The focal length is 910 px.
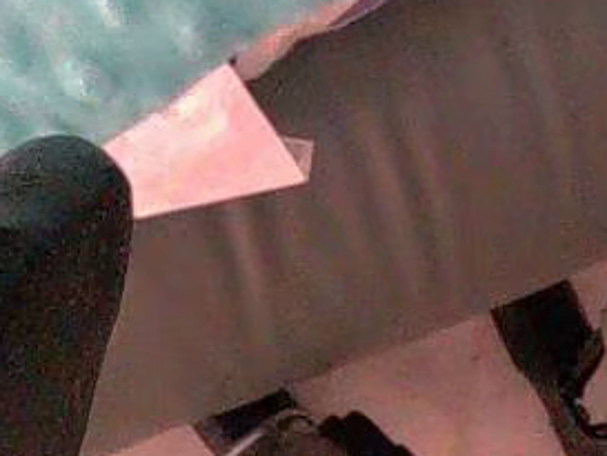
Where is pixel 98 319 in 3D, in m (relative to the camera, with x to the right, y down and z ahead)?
(-0.021, 0.009, 0.096)

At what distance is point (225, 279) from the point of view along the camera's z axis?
27.5cm

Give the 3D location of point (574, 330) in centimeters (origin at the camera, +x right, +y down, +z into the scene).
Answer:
(22.4, 8.4, 74.5)

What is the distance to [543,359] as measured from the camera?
2.440 feet

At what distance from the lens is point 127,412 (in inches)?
11.16

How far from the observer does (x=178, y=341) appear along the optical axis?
277 millimetres

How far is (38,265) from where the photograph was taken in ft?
0.253

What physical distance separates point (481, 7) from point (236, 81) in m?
0.103

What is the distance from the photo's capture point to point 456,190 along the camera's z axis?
288 millimetres

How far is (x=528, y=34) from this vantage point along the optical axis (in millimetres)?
283

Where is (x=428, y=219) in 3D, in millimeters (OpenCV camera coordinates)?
(40, -3, 288)

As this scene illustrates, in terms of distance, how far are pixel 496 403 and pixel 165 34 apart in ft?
2.092

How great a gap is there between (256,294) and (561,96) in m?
0.117

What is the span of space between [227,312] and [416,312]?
65 millimetres

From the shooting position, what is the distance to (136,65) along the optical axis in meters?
0.182

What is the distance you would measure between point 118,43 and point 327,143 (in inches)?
4.30

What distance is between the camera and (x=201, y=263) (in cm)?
27.2
